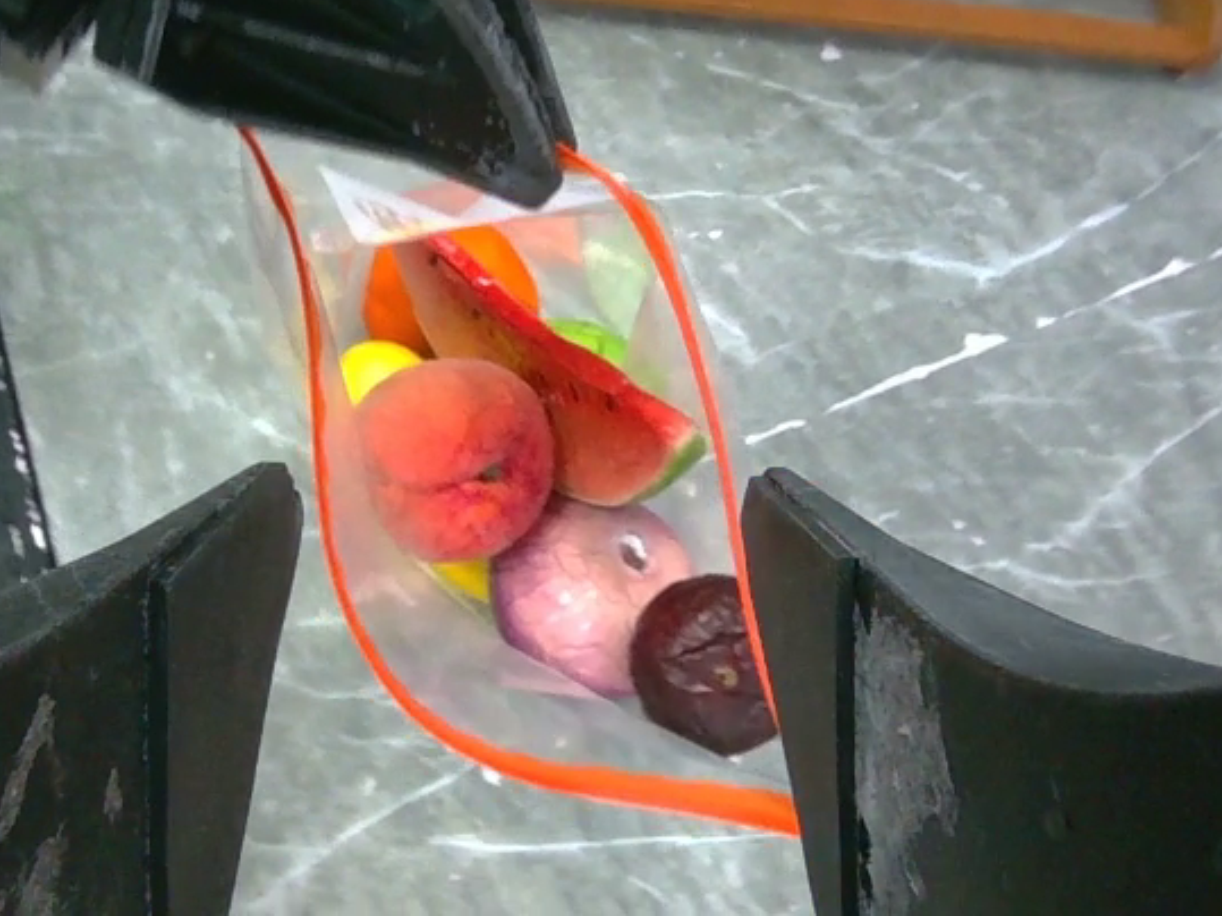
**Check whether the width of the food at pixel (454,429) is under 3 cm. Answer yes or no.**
No.

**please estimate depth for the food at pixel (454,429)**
Roughly 30.0 cm.

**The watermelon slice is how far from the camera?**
Roughly 29.0 cm.

